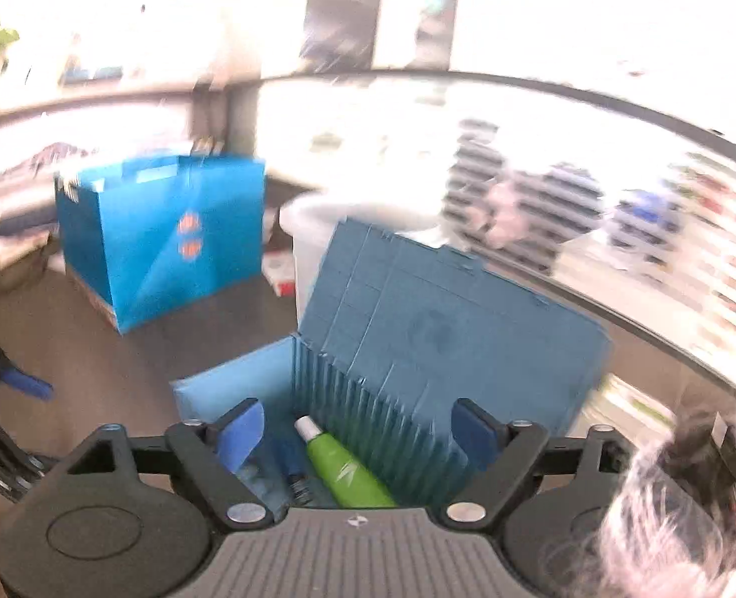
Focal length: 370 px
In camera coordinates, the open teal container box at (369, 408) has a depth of 10.5 inches.
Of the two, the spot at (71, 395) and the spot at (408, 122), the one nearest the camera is the spot at (71, 395).
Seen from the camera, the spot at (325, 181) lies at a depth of 24.8 inches.
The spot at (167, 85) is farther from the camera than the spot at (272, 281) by 4.3 inches.
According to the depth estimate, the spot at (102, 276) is 15.1 inches from the camera.
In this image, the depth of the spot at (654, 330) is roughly 12.1 inches.
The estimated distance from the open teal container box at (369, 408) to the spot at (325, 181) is 18.4 inches.
